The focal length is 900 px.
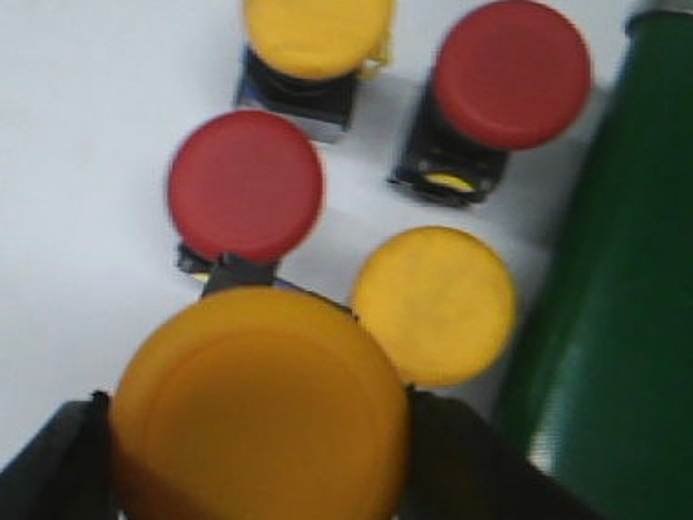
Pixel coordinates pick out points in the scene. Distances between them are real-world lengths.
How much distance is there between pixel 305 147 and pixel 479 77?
46mm

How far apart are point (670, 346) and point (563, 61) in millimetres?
73

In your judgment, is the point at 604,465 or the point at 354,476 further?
the point at 604,465

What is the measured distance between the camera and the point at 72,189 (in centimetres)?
28.4

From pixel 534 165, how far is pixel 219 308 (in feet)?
0.667

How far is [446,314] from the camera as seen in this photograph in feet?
0.694

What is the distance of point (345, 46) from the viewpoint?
0.222 m

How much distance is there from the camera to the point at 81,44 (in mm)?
291

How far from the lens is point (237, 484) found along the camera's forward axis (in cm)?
11.2

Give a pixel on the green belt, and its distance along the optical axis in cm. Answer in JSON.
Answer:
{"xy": [675, 352], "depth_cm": 22.4}

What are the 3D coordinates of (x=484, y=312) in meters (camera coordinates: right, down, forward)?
(0.032, 0.012, 0.213)

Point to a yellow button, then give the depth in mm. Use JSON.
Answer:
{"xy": [257, 438], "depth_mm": 113}

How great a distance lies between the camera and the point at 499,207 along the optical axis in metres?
0.297

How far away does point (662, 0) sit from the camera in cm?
23.9

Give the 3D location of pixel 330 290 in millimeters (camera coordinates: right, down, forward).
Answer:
(-5, 10, 288)

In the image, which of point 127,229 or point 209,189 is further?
point 127,229

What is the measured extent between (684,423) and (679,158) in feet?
0.211

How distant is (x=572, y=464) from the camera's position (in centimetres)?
21.8

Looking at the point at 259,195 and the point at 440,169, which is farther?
the point at 440,169
